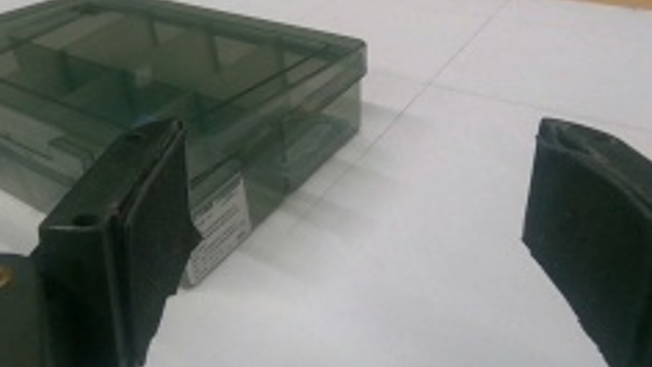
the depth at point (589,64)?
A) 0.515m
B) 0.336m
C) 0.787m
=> B
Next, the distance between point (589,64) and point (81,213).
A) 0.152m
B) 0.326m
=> B
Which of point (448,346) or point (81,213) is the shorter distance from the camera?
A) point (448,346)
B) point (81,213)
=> B
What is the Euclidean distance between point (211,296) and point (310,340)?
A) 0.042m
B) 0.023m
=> A
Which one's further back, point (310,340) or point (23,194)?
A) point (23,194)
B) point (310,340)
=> A
